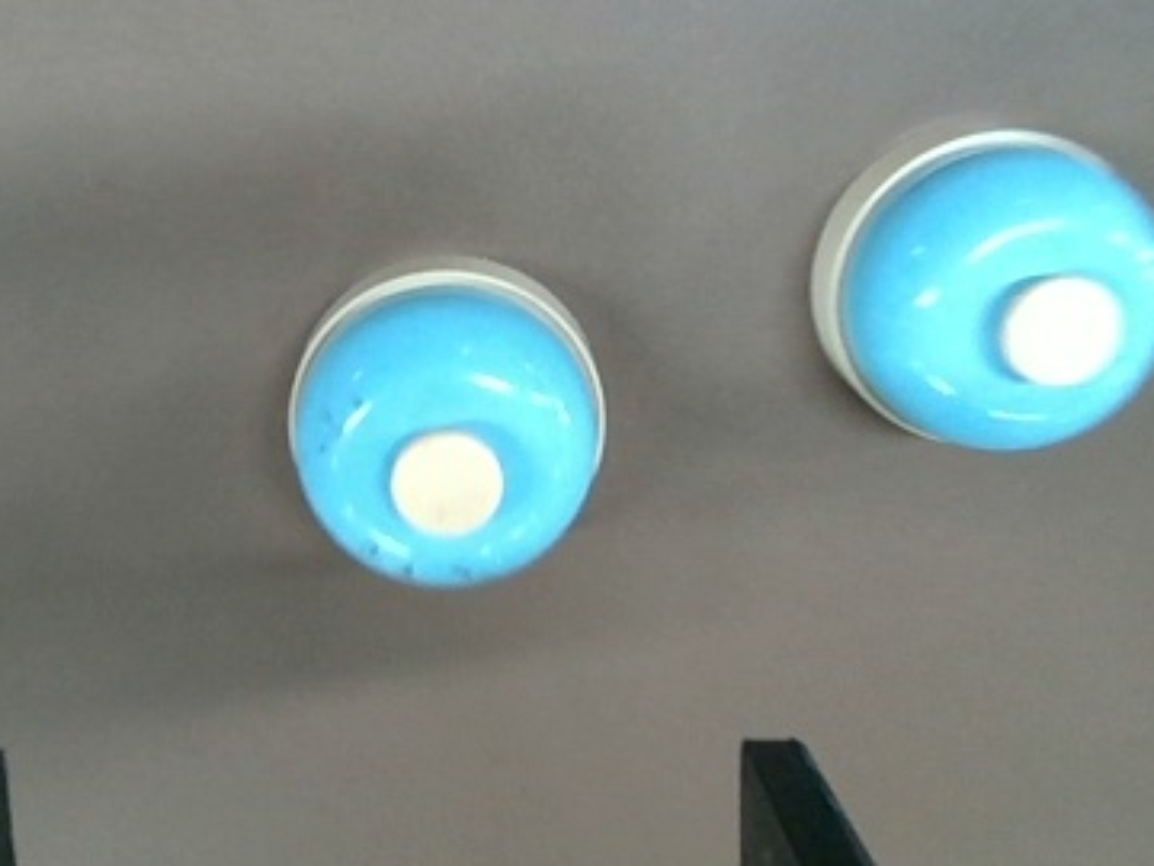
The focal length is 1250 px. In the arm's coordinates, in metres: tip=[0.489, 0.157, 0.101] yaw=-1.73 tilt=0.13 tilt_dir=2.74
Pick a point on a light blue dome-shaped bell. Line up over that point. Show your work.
Light blue dome-shaped bell: at (443, 389)
Spot straight below the gripper: (402, 564)
Gap right in the image ≈ 0.008 m
Gap up in the image ≈ 0.033 m
Image right, in the arm's axes = (cos(yaw), sin(yaw)) = (cos(-1.73), sin(-1.73)) = (-0.159, -0.987)
Image up, in the arm's axes = (-sin(yaw), cos(yaw)) = (0.987, -0.159)
Move = gap right × image right + gap up × image up = 0.008 × (-0.159, -0.987) + 0.033 × (0.987, -0.159) = (0.031, -0.013) m
Target = tip + move = (0.489, 0.157) + (0.031, -0.013) = (0.520, 0.144) m
Length of the move = √(0.031² + (-0.013)²) = 0.034 m
Lined up before moving (within 0.02 m)? 0.034 ≥ 0.02, so no
